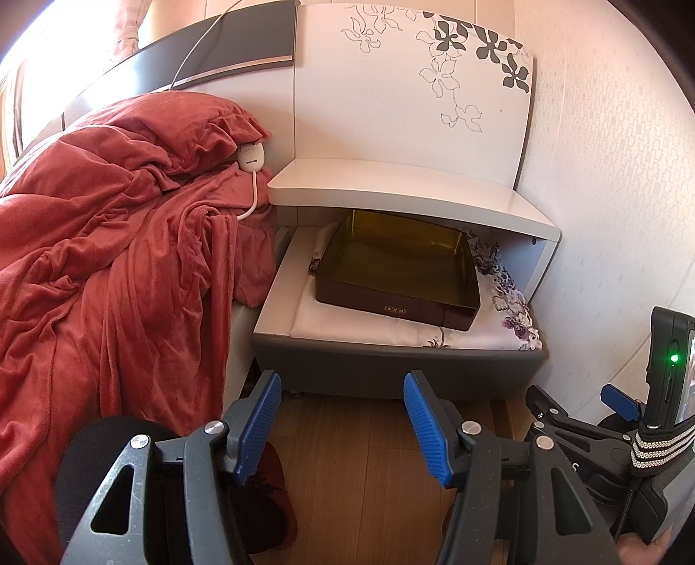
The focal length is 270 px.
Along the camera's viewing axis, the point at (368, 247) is 0.65 metres out.
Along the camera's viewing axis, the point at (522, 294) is 0.50 metres out.
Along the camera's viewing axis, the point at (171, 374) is 0.28 metres out.
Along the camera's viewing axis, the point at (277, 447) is 0.53 metres out.
